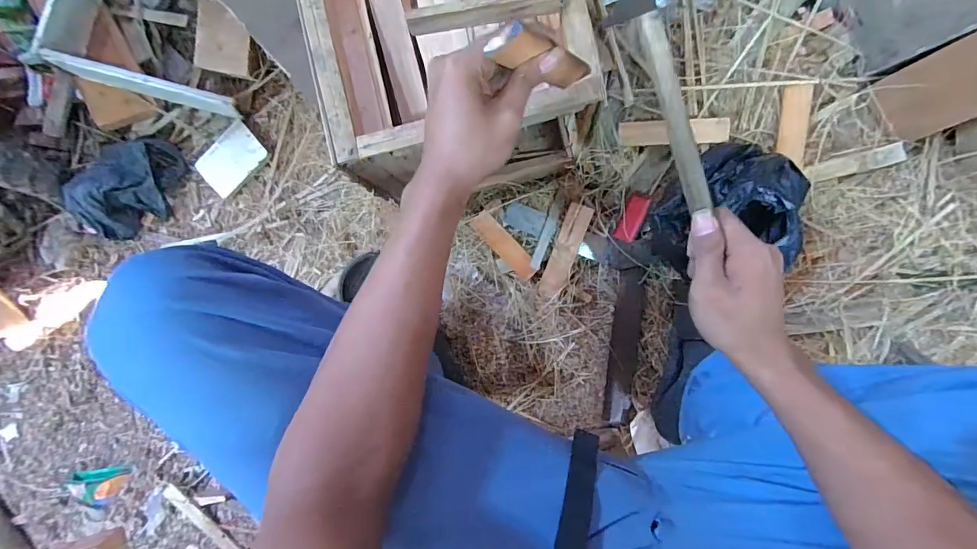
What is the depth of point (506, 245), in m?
0.68
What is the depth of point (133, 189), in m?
0.73
